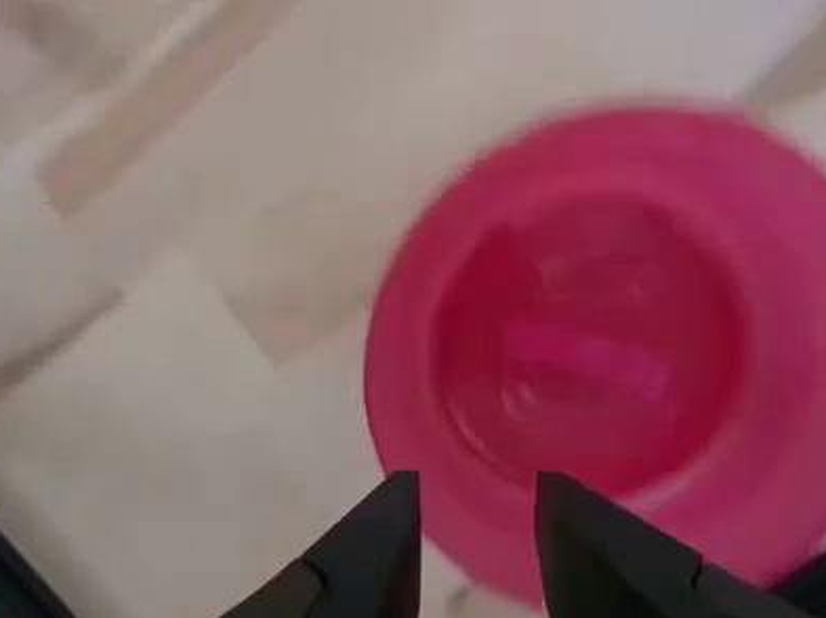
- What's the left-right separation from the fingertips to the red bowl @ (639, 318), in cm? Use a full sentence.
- Centering the tool tip on the red bowl @ (639, 318) calls for a sideways translation of 5.7 centimetres to the right.
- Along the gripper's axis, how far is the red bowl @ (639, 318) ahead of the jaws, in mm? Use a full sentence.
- The fingertips would come level with the red bowl @ (639, 318) after a forward move of 101 millimetres.
